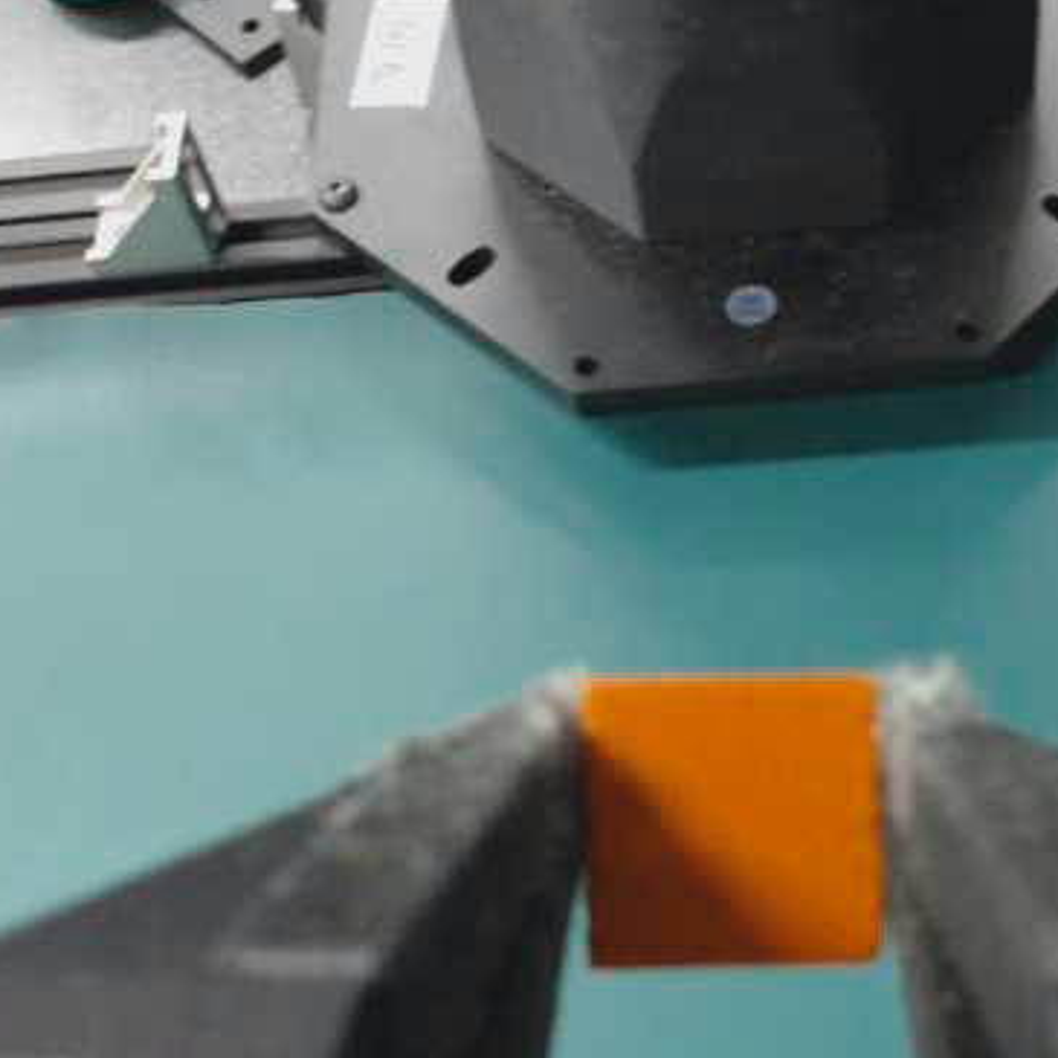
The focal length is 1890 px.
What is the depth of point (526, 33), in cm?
38.8
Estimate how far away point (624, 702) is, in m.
0.154
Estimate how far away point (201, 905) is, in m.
0.098
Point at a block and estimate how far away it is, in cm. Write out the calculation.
Pixel: (734, 824)
Edge pixels: (729, 677), (736, 964)
Span in pixels = √((736 − 729)² + (964 − 677)²) = 287 px
Real span ≈ 2.4 cm
Distance from the camera = focal length × real span ÷ span in pixels = 1890 × 2.4 ÷ 287 = 15.8 cm
